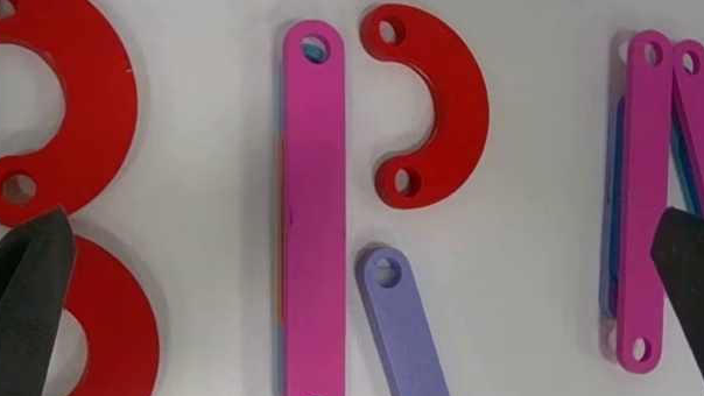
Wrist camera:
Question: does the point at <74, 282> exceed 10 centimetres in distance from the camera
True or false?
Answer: True.

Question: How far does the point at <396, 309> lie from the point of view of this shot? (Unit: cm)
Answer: Approx. 25 centimetres.

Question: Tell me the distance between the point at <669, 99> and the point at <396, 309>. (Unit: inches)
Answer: Approx. 6 inches.

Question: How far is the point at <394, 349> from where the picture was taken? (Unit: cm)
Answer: Approx. 25 centimetres.

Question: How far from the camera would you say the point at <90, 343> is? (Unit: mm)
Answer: Approx. 206 millimetres.

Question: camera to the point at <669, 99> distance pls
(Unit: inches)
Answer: Approx. 12 inches.

